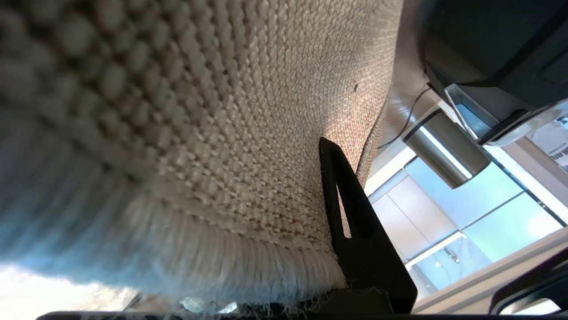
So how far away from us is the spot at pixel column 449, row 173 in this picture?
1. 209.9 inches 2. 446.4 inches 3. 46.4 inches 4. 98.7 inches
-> 3
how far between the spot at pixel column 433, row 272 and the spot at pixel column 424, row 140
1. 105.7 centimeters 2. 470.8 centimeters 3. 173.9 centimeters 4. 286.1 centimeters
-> 3
